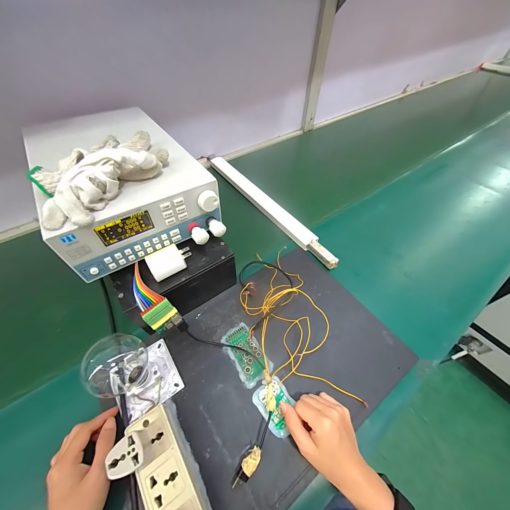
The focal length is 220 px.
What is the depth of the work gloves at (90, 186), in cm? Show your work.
Edge pixels: (42, 208), (168, 152)
Actual span ≈ 17.9 cm
Span in pixels = √((168 - 42)² + (208 - 152)²) = 138 px
Distance = focal length · actual span / span in pixels = 220 · 17.9 / 138 = 28.5 cm
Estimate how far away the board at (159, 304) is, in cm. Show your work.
Edge pixels: (134, 264), (182, 321)
Actual span ≈ 10.7 cm
Span in pixels = √((182 - 134)² + (321 - 264)²) = 75 px
Distance = focal length · actual span / span in pixels = 220 · 10.7 / 75 = 31.4 cm
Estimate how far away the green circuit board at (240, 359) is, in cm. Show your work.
Edge pixels: (229, 330), (262, 380)
Actual span ≈ 9.8 cm
Span in pixels = √((262 - 229)² + (380 - 330)²) = 60 px
Distance = focal length · actual span / span in pixels = 220 · 9.8 / 60 = 35.9 cm
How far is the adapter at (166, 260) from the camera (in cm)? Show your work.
Edge pixels: (148, 268), (189, 247)
Actual span ≈ 6.9 cm
Span in pixels = √((189 - 148)² + (268 - 247)²) = 46 px
Distance = focal length · actual span / span in pixels = 220 · 6.9 / 46 = 33.0 cm
